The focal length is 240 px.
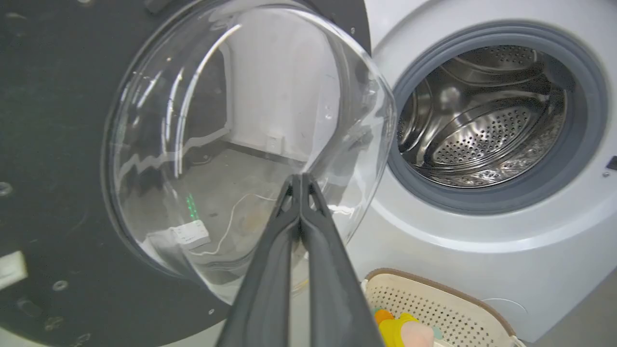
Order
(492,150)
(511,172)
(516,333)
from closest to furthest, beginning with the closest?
(511,172) < (516,333) < (492,150)

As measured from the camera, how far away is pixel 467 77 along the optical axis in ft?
2.056

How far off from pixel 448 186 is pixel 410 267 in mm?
212

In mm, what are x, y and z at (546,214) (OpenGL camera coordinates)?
(444, -85, -410)

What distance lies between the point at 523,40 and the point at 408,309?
1.886ft

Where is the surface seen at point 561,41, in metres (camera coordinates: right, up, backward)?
(0.367, 0.182, -0.308)

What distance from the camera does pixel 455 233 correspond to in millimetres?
489

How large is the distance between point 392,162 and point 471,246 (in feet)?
0.803

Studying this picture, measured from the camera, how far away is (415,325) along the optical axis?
0.438 m

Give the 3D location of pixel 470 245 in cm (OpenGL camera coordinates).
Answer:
(34.5, -16.2, -48.0)

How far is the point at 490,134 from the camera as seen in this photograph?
657 mm

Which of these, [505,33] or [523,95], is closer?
[505,33]

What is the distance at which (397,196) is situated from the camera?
506 mm

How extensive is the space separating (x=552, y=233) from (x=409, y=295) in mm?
306

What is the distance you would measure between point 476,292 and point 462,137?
43.3cm

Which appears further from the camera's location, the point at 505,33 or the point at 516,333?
the point at 516,333

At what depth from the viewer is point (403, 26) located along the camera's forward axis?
1.227 feet

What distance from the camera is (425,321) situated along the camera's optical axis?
21.13 inches

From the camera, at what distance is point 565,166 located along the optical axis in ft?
1.209

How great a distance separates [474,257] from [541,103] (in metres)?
0.444

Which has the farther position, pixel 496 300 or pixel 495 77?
pixel 495 77

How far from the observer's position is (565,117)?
0.356 meters

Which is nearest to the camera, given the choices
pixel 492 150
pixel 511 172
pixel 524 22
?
pixel 524 22
